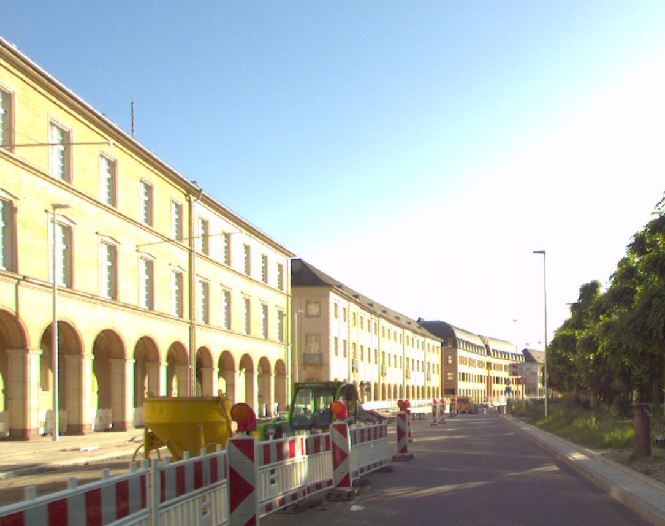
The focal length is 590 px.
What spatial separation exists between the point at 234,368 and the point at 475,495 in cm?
3556

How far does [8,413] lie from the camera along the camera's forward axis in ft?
82.2

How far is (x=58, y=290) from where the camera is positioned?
27485 mm

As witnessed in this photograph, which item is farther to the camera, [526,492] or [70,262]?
[70,262]

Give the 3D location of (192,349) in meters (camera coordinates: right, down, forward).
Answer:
(-7.61, 5.07, 37.58)

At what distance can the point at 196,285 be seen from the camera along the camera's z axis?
39095 mm

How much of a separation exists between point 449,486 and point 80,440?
19.9 m

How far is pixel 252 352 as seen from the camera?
45960 mm

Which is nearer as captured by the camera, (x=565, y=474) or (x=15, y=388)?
(x=565, y=474)

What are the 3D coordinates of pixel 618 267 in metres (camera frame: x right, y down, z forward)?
(14.95, -0.13, 29.32)

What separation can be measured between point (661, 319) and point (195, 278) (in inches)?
1086

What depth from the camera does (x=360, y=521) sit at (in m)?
7.16

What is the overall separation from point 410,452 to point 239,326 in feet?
94.5

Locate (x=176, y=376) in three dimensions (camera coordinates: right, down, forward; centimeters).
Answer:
(-840, 654, 3707)

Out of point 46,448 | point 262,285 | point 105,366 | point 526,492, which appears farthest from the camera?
point 262,285

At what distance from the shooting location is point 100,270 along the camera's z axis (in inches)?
1217

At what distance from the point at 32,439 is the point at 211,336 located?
15781 mm

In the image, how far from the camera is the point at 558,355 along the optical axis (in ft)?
179

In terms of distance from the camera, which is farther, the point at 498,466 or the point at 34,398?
the point at 34,398

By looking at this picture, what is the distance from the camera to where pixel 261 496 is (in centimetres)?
632

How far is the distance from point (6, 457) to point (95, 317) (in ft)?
32.5

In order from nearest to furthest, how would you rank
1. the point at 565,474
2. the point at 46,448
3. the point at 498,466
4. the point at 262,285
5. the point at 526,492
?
1. the point at 526,492
2. the point at 565,474
3. the point at 498,466
4. the point at 46,448
5. the point at 262,285

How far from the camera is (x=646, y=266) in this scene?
21.8m
